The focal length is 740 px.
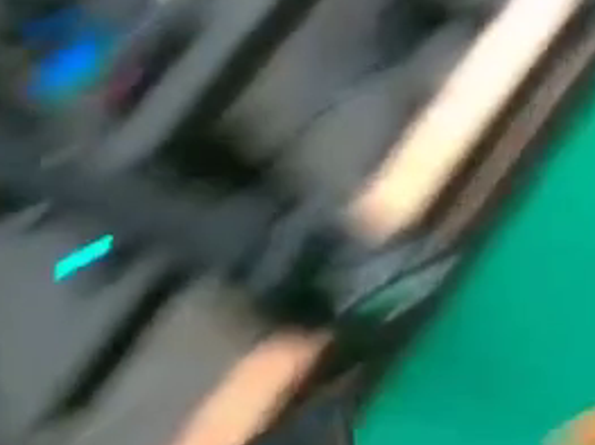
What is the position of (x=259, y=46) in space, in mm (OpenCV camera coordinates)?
(-35, -186, 833)

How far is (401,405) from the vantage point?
0.52 meters

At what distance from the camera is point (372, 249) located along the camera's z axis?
22.26 inches

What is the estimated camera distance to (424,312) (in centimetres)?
55.5

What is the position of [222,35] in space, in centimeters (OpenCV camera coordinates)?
(-7.5, -20.4, 86.5)

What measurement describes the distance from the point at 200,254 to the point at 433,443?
197 millimetres

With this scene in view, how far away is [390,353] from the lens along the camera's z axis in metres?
0.56

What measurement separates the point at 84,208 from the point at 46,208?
31 millimetres

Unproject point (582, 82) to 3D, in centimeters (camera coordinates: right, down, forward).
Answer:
(22.9, -11.5, 57.3)

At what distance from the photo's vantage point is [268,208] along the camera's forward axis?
497 millimetres

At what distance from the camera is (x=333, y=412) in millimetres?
97

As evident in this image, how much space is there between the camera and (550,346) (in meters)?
0.45

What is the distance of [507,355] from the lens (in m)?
0.47

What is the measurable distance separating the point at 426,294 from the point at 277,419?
0.549 ft

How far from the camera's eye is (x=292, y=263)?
48.6cm
